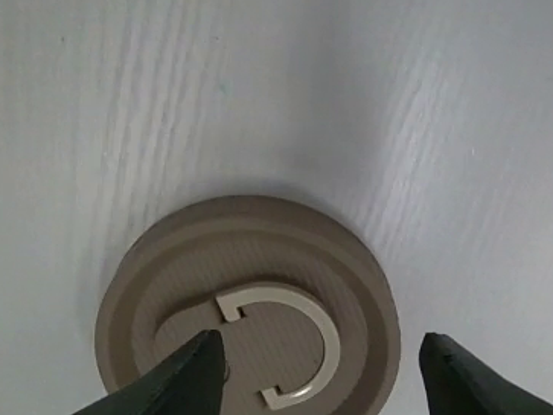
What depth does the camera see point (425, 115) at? 208 mm.
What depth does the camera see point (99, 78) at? 208 mm.
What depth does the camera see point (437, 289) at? 230 mm.
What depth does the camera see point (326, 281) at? 216 mm.
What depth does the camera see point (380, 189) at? 217 mm.
